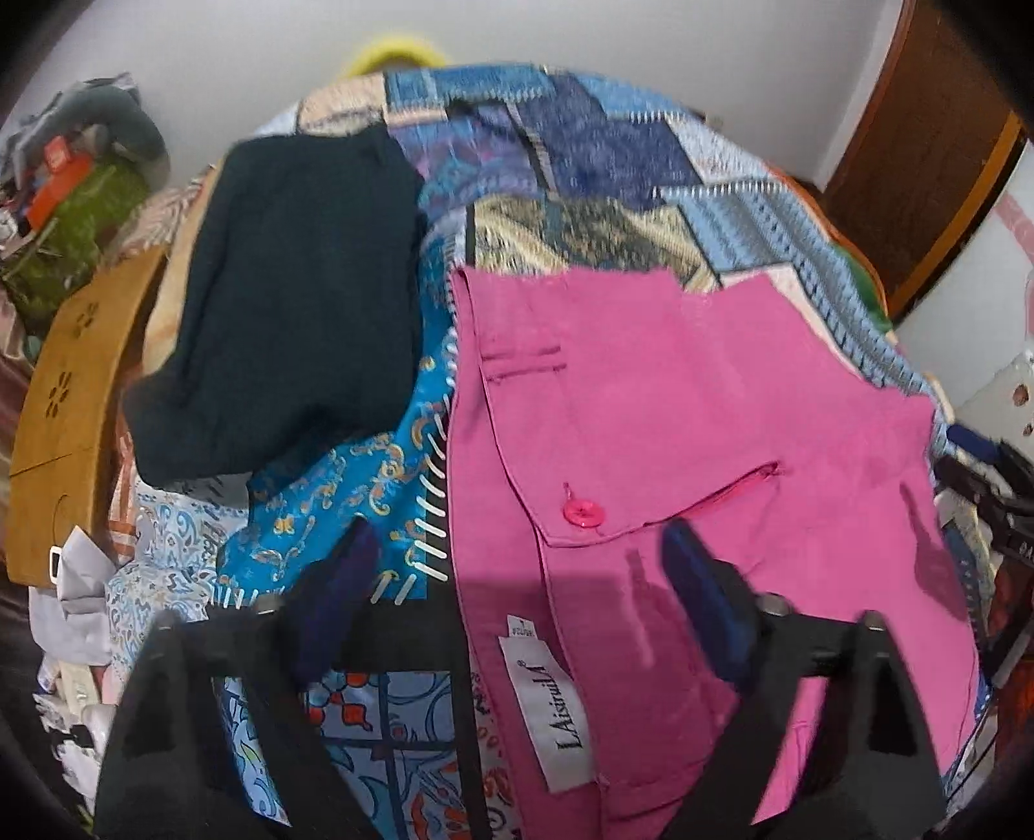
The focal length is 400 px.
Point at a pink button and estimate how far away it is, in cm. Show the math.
Position in the image: (583, 514)
Opposite edges: (564, 504), (602, 523)
Apparent span = √((602 - 564)² + (523 - 504)²) = 42 px
Physical span ≈ 1.7 cm
Depth = focal length · physical span / apparent span = 400 · 1.7 / 42 = 16.2 cm
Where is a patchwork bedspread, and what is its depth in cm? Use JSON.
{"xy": [581, 161], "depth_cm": 41.4}
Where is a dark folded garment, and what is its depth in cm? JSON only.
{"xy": [291, 311], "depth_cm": 21.1}
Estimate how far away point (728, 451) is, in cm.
18.1
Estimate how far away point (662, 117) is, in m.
0.411
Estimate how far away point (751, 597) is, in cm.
7.1
